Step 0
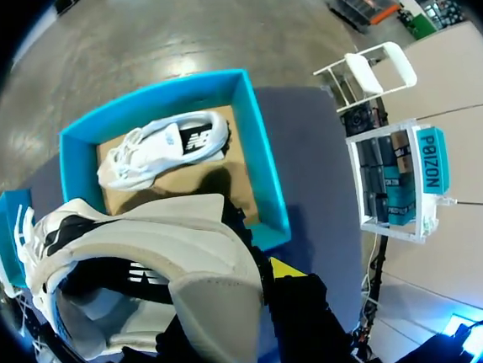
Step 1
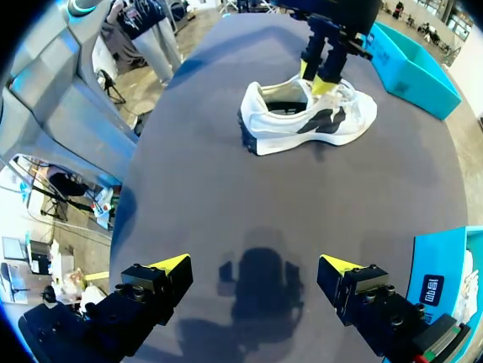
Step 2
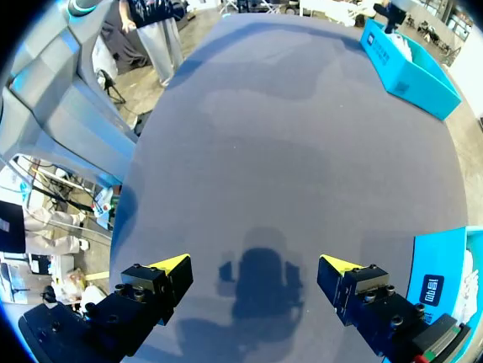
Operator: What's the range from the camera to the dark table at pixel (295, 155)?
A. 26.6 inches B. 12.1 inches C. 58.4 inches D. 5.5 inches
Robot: B
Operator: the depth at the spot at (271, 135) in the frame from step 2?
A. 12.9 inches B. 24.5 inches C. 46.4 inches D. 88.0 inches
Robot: A
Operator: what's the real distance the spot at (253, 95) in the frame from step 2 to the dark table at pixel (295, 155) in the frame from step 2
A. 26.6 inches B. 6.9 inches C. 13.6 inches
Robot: B
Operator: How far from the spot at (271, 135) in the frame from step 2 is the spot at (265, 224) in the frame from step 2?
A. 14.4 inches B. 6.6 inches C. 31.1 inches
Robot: B
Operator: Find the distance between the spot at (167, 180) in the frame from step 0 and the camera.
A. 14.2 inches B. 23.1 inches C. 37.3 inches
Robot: A
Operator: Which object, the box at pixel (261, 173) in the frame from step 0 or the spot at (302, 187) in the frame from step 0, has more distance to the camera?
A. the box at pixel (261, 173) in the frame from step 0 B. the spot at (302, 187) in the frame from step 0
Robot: B
